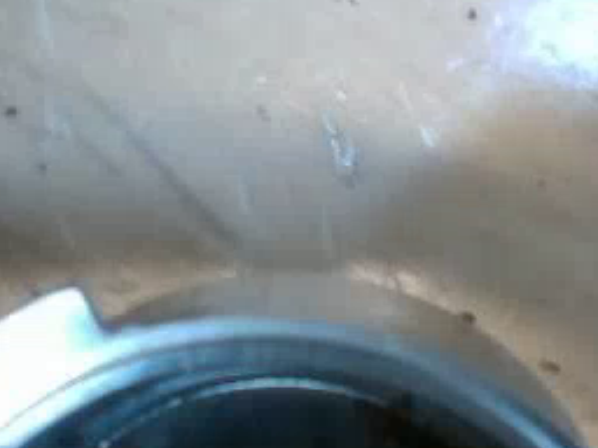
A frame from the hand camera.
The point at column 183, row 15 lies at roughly 0.208m from the camera.
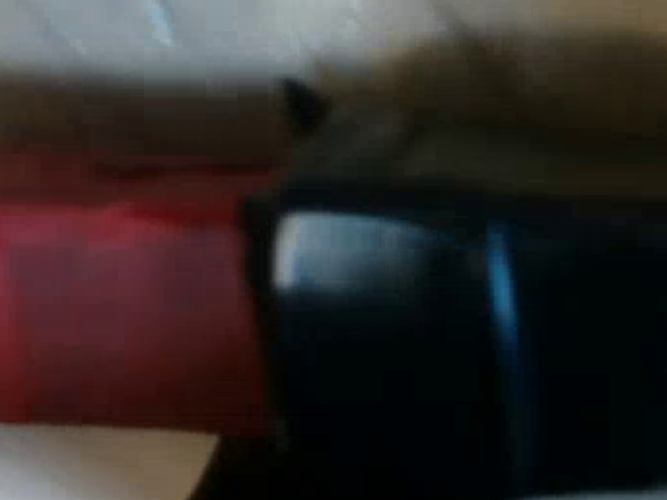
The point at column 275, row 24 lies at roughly 0.105m from the camera.
